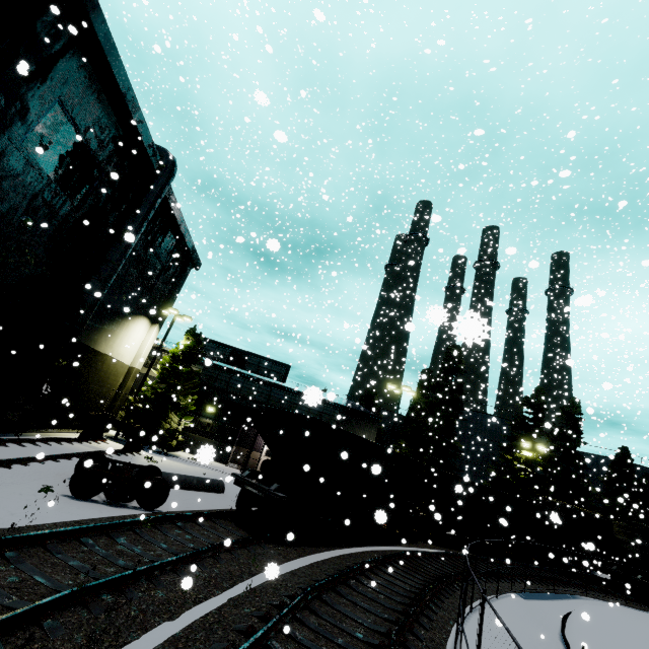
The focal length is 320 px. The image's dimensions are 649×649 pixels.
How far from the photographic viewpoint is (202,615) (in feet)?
20.1

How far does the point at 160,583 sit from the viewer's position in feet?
21.2

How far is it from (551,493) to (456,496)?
21173 millimetres

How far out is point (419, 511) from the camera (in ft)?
65.2

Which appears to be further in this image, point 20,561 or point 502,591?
point 502,591

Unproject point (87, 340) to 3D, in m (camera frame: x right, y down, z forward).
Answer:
(-14.10, 0.94, 19.33)

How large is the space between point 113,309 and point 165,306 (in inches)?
256

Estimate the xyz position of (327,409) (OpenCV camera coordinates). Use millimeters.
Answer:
(238, 7938, 30422)

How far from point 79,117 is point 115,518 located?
51.7 feet

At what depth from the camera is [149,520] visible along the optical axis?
912 centimetres

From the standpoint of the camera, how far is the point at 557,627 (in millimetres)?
13289

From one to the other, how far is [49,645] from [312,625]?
462cm

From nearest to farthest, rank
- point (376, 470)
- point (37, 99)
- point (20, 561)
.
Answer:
point (376, 470) < point (20, 561) < point (37, 99)

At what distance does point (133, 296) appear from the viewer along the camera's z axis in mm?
22625

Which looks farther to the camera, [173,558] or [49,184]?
[49,184]

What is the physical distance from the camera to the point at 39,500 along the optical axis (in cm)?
891

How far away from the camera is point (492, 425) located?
40312 millimetres

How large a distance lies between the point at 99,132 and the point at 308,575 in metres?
19.9

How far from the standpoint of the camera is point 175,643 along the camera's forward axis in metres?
5.15

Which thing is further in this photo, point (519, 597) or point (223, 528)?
point (519, 597)

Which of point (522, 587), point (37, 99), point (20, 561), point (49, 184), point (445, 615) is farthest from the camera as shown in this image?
point (522, 587)

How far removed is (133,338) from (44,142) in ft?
48.2

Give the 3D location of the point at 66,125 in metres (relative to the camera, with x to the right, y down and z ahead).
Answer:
(-10.75, -8.30, 13.52)
